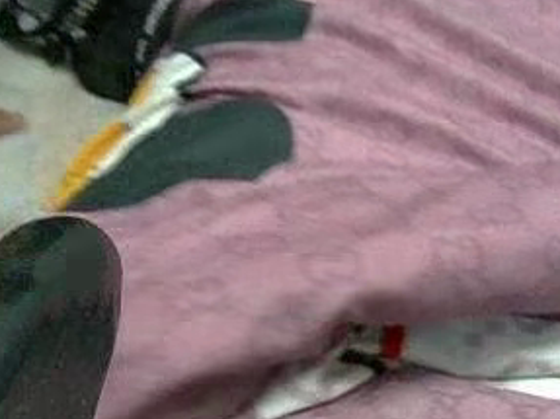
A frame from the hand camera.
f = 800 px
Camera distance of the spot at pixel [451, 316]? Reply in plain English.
Looks like 8.9 inches.

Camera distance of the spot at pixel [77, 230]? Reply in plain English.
3.7 inches from the camera.

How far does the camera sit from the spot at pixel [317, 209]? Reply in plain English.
9.7 inches.

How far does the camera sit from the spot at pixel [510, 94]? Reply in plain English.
I'd say 15.8 inches.

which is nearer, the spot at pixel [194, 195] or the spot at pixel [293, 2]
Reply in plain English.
The spot at pixel [194, 195], I think.

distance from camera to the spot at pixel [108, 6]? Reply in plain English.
Approximately 42.9 inches.

